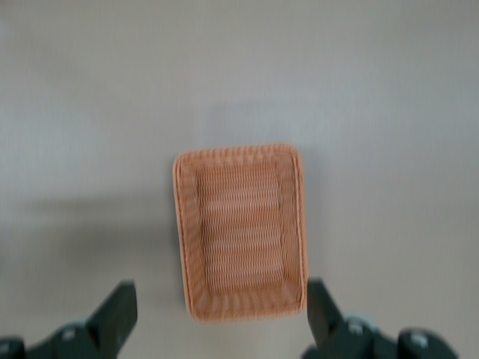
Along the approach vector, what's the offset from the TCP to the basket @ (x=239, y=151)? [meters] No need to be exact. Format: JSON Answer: {"answer_m": 0.39}
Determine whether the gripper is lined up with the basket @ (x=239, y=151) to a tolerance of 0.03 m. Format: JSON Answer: {"answer": false}
